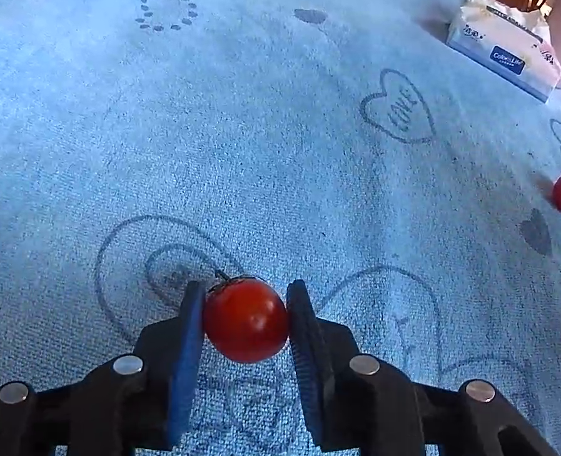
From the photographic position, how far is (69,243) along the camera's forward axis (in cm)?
13.9

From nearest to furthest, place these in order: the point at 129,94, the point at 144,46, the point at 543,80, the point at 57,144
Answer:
the point at 57,144 → the point at 129,94 → the point at 144,46 → the point at 543,80

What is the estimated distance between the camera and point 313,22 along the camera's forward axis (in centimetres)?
29.0

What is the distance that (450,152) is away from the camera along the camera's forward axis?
231 millimetres

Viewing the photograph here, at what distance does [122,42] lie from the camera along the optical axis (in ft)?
0.704

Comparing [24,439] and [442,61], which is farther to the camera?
[442,61]

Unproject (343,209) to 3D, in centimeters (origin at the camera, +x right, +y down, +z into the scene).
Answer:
(3.1, -0.9, 18.5)

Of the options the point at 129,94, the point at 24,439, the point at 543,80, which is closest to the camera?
the point at 24,439

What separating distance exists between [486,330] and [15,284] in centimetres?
20.5

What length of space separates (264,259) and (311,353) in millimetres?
75

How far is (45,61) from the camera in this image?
0.559ft

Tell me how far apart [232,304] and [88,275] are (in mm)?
63

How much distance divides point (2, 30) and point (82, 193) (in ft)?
0.386

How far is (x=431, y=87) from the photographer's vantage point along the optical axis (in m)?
0.273

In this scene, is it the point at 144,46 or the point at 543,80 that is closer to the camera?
the point at 144,46

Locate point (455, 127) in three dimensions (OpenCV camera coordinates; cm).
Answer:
(12.7, -6.9, 24.9)

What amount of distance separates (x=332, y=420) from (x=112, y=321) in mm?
91

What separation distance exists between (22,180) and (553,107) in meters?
0.454

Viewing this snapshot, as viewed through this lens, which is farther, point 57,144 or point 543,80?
point 543,80

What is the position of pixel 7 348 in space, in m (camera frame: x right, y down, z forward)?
(-0.095, 0.046, 0.107)

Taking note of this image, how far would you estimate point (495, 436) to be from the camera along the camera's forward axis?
0.057 metres

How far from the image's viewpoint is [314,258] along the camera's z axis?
0.540 feet

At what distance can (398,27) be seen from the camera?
12.71 inches
